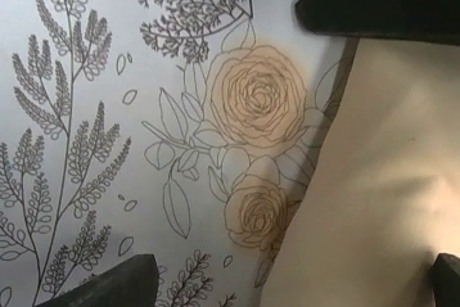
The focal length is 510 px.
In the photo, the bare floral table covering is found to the left of the gripper.
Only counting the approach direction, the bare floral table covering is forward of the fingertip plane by 0.05 m.
